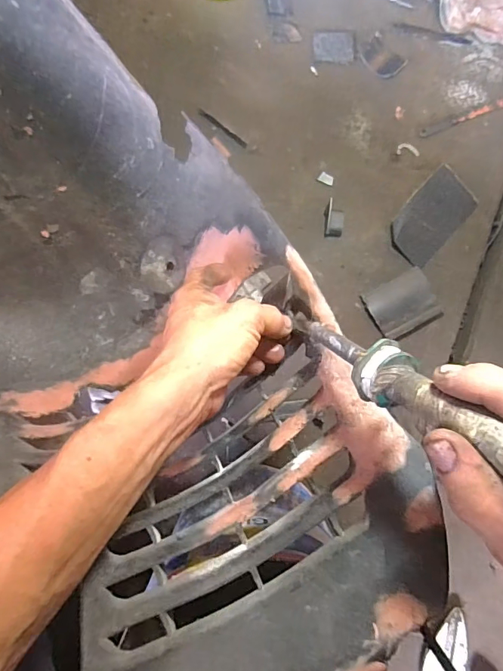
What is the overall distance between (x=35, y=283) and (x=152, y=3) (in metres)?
0.38

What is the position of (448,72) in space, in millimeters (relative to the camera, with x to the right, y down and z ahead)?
(254, -338, 543)

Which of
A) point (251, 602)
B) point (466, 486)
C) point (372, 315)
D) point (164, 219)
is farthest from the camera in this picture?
point (372, 315)

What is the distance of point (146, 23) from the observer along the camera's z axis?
1.753 feet

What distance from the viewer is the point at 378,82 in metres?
0.54

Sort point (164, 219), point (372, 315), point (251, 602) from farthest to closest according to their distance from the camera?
point (372, 315)
point (164, 219)
point (251, 602)

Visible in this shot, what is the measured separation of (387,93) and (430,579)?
1.771ft

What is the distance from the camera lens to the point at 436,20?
545mm

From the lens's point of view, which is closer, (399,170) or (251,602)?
(251,602)

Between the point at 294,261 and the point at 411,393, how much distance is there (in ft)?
0.53

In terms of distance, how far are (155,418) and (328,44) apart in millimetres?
528

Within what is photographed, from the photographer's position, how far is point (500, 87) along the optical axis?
54.2 cm

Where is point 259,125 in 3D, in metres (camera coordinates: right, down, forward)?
(0.010, -0.263, 0.536)

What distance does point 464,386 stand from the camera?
18.9cm

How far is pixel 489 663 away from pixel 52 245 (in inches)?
27.21

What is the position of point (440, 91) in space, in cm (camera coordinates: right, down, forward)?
(24.1, -31.2, 53.9)

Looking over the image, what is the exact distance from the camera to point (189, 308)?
0.29 meters

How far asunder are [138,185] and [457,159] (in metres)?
0.39

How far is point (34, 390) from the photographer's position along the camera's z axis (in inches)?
17.06

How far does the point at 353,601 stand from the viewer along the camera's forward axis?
23.3 cm

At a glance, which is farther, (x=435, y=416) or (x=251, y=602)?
(x=251, y=602)

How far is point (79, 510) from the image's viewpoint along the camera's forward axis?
230 millimetres

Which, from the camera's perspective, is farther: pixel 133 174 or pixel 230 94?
pixel 230 94
